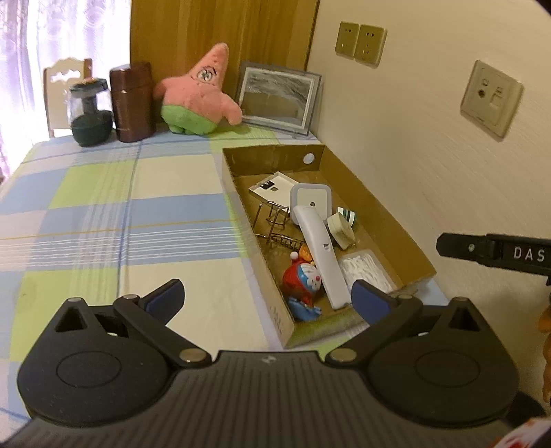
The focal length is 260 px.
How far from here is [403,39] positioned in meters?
0.33

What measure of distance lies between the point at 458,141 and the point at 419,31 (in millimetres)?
207

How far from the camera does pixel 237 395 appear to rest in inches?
1.83

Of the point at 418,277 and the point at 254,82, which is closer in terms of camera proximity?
the point at 418,277

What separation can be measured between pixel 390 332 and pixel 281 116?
672 millimetres

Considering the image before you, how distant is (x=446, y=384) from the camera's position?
40mm

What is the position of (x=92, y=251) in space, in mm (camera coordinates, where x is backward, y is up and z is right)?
(-321, -49, -264)

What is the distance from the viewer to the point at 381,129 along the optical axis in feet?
1.49

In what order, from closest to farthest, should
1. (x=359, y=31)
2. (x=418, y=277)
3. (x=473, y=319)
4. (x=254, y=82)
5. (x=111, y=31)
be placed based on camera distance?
(x=473, y=319), (x=418, y=277), (x=359, y=31), (x=254, y=82), (x=111, y=31)

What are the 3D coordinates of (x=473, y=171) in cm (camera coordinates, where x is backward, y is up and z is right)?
(-27.6, 6.8, 29.5)

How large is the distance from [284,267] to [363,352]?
0.952 ft

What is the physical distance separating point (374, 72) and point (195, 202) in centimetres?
43.9

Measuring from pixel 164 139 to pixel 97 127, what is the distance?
189 millimetres

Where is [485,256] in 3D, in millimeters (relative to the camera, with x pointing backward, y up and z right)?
(-126, -26, 147)

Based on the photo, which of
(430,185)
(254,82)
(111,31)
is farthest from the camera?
(111,31)

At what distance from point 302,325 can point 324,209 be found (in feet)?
0.68

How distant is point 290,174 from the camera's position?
52.3 cm

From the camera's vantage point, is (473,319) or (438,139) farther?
(438,139)

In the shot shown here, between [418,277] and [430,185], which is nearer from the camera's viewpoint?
[418,277]

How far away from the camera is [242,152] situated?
462 mm

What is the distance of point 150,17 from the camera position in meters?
0.45

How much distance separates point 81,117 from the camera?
49.5cm

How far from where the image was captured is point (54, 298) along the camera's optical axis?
9.74 inches
